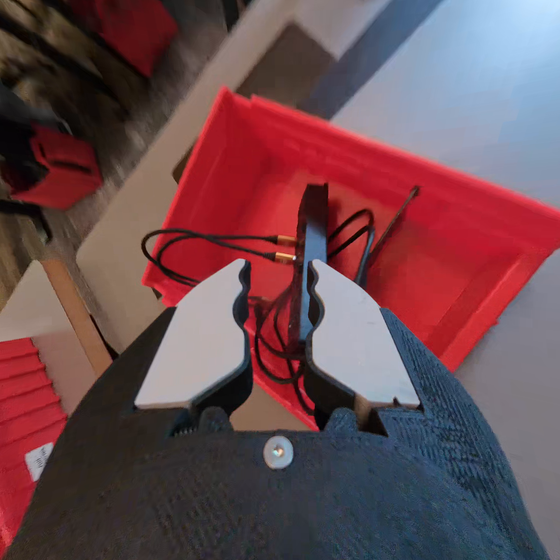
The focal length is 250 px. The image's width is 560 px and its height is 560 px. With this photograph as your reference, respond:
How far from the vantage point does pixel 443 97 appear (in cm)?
25.0

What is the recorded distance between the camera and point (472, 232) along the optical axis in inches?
8.31

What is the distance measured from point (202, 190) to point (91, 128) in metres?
1.889

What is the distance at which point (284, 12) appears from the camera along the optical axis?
31.3cm

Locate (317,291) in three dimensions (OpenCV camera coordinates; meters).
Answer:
(0.015, 0.005, 0.102)

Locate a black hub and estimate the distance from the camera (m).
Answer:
(314,240), 0.221 m

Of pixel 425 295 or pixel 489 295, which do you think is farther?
pixel 425 295

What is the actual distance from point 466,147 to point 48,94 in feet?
8.403

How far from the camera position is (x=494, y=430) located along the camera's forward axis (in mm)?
240

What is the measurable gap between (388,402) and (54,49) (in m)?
1.992

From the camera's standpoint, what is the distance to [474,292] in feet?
0.729

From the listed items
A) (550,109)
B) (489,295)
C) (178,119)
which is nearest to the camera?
(489,295)

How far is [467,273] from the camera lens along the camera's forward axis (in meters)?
0.242

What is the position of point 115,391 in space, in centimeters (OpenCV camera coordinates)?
(-4.2, 2.9, 6.5)

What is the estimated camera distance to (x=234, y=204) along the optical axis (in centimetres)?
31.6

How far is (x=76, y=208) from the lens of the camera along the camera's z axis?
1.641 meters

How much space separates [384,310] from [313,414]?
152 mm

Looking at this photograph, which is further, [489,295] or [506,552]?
[489,295]
